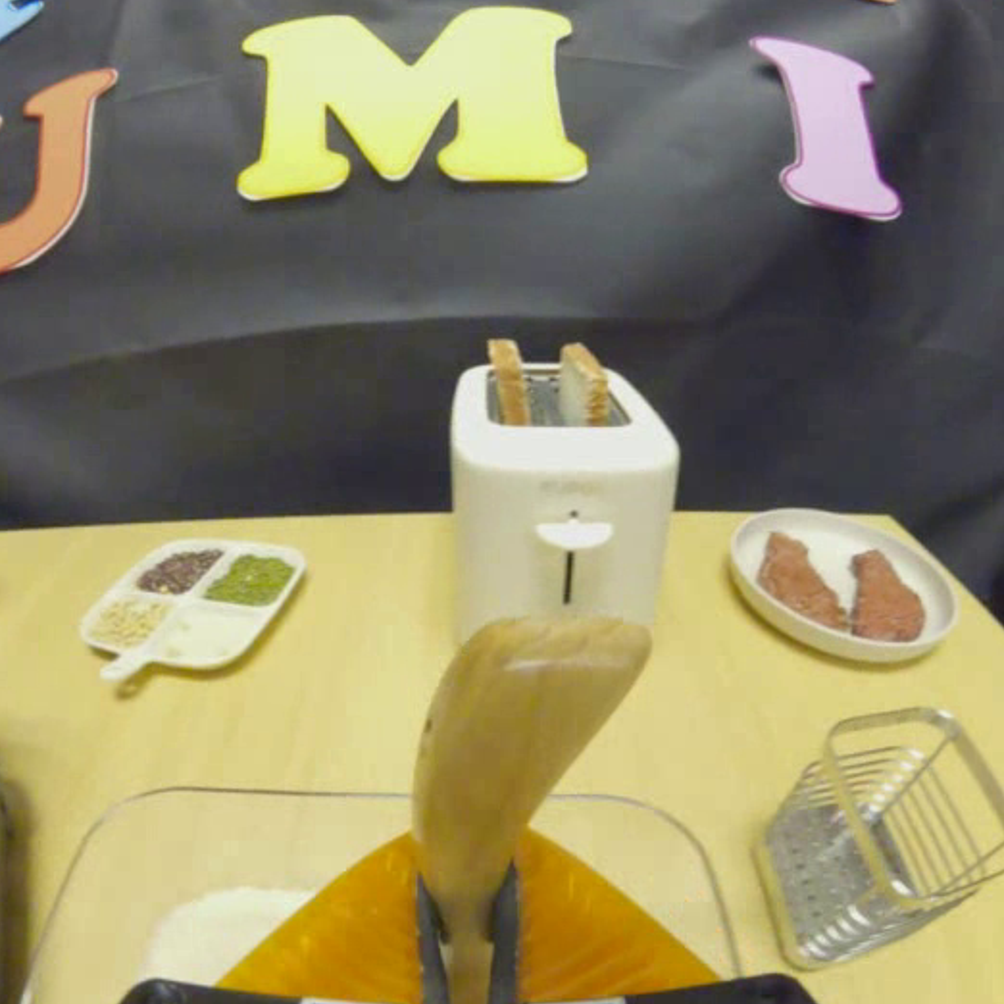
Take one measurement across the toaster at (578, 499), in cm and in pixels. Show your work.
Actual size ≈ 12.1 cm
Endpoints: (452, 502), (673, 497)
Size in the image = √((673 − 452)² + (502 − 497)²) = 221 px
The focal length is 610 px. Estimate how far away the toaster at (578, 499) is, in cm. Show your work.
Distance from the camera = focal length × actual size ÷ size in the image = 610 × 12.1 ÷ 221 = 33.4 cm
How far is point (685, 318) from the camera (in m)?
0.56
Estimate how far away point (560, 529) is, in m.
0.32
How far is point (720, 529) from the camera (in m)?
0.54
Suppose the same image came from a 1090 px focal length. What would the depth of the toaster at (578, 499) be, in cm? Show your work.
Distance from the camera = focal length × actual size ÷ size in the image = 1090 × 12.1 ÷ 221 = 59.7 cm
